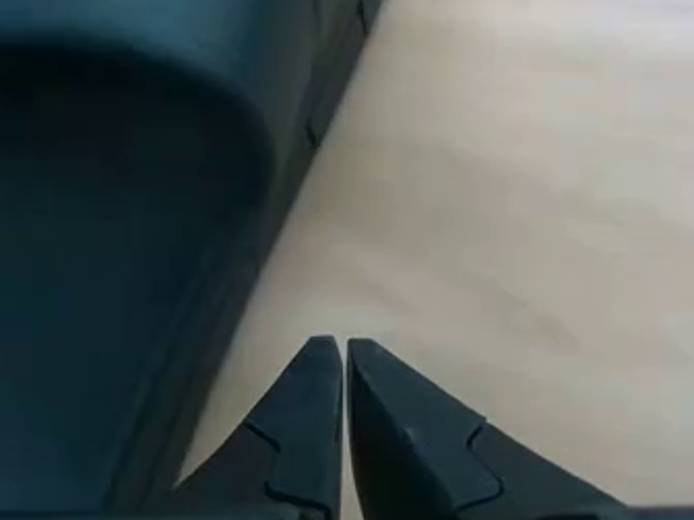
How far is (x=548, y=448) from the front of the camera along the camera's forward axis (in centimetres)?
12.9

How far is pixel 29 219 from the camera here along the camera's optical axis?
0.127m

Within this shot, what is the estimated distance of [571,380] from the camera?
5.15 inches

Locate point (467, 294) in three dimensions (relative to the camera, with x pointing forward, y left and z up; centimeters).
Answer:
(13.9, -2.4, -0.7)

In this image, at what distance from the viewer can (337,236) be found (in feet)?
0.488

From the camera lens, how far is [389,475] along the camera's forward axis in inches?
3.08

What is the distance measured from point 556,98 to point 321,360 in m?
0.082

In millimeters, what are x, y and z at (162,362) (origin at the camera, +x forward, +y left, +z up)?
(122, 35, -19)

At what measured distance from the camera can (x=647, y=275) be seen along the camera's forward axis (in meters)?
0.131

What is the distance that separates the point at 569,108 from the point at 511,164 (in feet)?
0.053

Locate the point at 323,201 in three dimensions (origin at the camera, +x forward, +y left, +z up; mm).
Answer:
(151, 6, 13)

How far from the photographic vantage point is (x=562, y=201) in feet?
0.453

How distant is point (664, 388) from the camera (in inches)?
4.98

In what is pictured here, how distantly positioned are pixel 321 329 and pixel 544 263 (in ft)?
0.156

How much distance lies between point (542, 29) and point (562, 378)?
74 mm

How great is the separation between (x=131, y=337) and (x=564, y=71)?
103 mm

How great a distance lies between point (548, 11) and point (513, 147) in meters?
0.031

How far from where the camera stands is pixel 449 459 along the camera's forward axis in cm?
6.7
